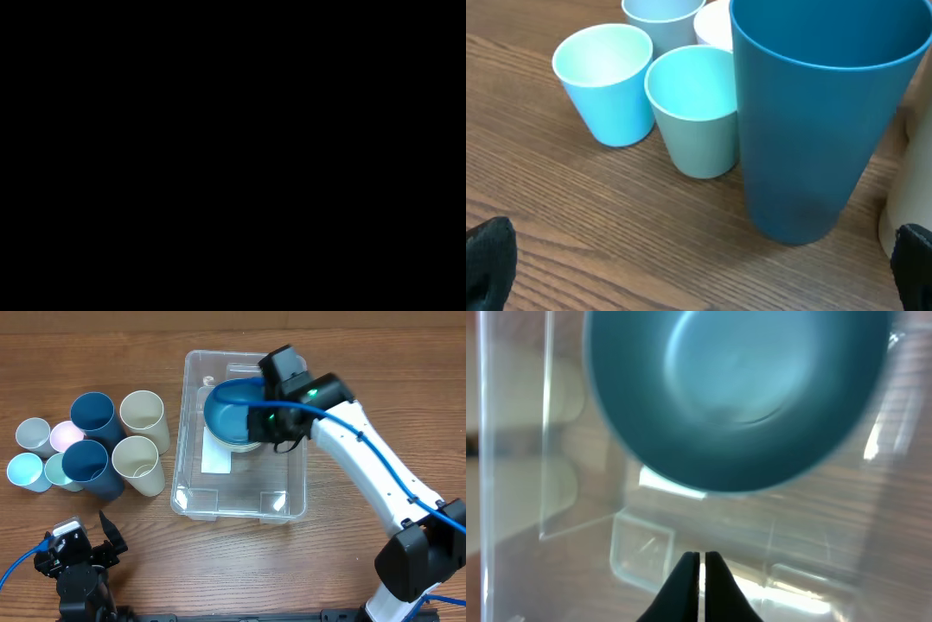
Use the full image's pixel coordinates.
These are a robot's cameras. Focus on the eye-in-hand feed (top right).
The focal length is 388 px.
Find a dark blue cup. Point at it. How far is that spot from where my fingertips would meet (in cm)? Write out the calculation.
Where the fingertips would meet: at (704, 237), depth ≈ 9.5 cm
Dark blue cup: at (831, 87), depth ≈ 15.3 cm
Ahead = object depth - fingertip depth = 15.3 - 9.5 = 5.8 cm
Right of the fingertips ≈ 5.0 cm
Down from the fingertips ≈ -3.9 cm
Distance = √(ahead² + right² + down²) = √(5.8² + 5.0² + (-3.9)²) = 8.6 cm
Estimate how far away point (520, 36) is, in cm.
46.7
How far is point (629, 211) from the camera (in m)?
0.291
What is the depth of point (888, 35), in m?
0.200
